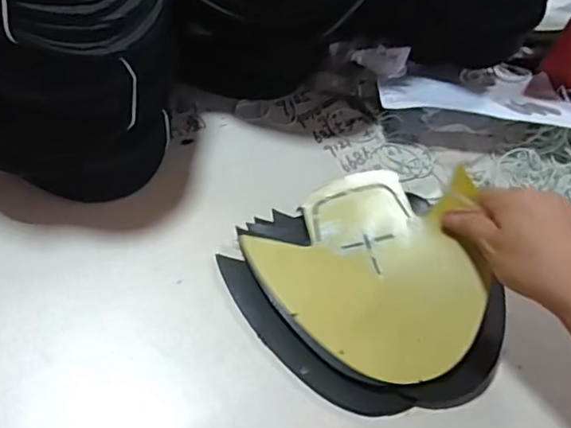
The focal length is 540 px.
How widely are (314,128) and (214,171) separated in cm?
13.1

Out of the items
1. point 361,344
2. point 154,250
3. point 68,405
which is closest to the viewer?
point 68,405

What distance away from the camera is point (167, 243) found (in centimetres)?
47.1

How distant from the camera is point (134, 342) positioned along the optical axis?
40.9 cm

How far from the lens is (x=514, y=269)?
38.6 cm

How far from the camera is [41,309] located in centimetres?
41.3

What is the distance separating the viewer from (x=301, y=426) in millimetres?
387

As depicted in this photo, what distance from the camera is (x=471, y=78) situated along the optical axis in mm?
651

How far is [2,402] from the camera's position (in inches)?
14.24

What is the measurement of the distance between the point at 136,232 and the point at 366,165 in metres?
0.24

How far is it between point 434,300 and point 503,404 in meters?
0.09

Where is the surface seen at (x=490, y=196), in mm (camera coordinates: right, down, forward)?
(151, -13, 429)

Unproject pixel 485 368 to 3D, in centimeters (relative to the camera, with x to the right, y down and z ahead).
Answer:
(14.8, 11.8, 42.8)

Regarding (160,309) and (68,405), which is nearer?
(68,405)

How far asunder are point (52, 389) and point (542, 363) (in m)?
0.37

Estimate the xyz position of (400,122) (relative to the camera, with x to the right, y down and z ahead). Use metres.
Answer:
(0.121, -0.099, 0.609)

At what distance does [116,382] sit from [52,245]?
0.14m

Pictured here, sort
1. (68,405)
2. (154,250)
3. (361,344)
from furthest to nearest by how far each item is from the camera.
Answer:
1. (154,250)
2. (361,344)
3. (68,405)

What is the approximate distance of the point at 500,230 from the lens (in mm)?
404

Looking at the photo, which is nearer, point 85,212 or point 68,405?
point 68,405

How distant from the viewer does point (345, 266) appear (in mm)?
456

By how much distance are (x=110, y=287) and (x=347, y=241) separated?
205 mm

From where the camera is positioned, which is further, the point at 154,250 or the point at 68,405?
the point at 154,250
